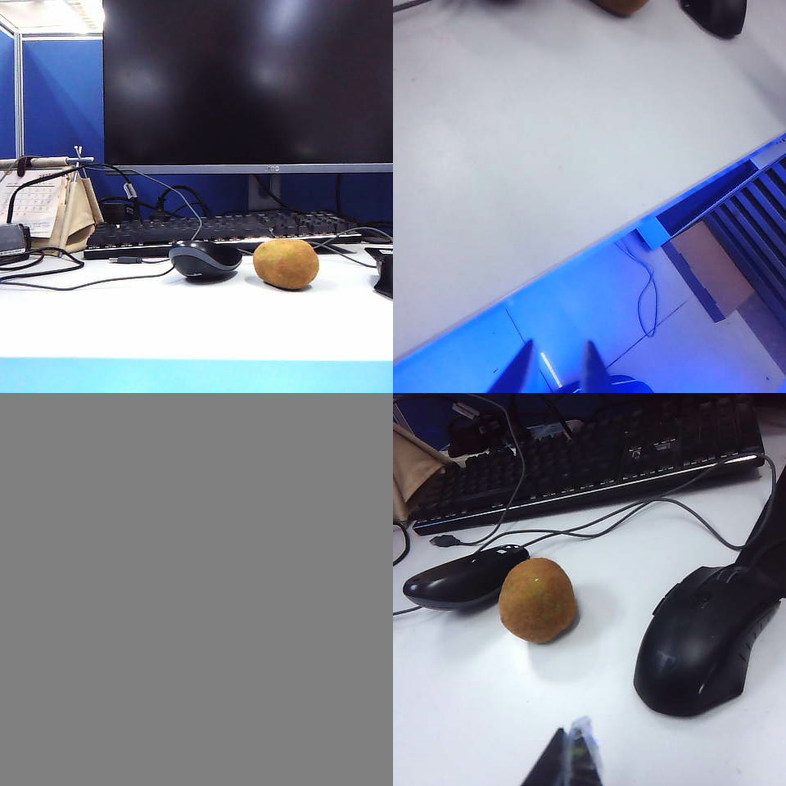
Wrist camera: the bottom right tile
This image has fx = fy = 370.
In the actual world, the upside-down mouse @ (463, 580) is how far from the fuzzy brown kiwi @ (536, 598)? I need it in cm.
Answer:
9.3cm
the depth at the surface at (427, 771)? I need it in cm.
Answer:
23.6cm
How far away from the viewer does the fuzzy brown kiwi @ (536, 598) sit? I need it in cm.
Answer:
26.0cm
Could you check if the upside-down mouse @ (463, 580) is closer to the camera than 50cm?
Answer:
yes
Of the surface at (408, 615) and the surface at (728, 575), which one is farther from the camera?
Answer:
the surface at (408, 615)
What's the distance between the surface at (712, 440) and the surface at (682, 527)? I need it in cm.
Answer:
9.9cm
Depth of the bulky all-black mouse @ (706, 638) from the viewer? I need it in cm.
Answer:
20.5cm
